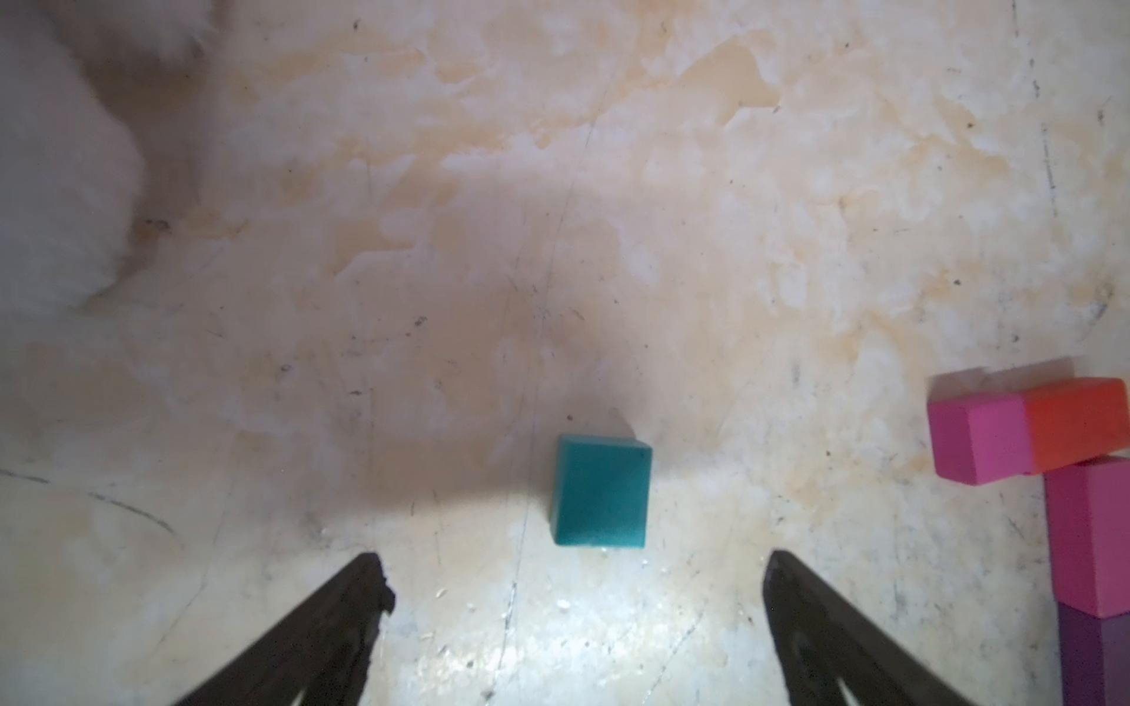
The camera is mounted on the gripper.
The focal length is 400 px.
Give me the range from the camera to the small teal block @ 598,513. 124 millimetres, roughly.
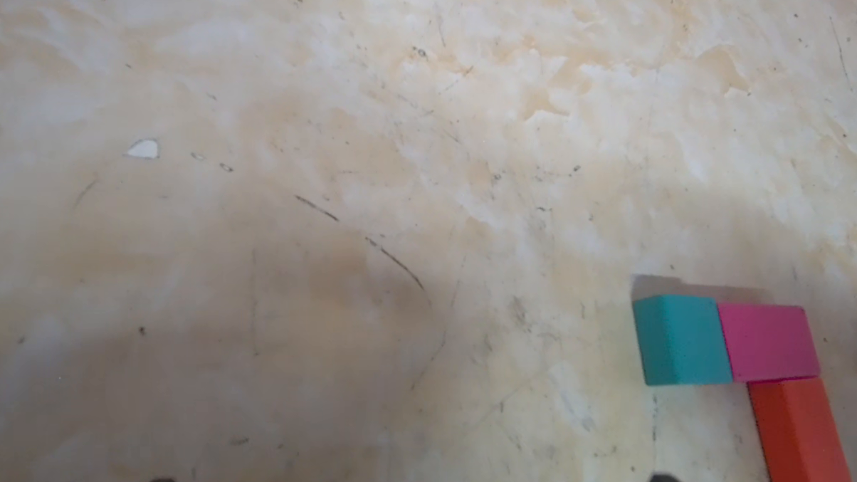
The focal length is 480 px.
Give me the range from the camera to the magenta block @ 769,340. 194 millimetres, roughly.
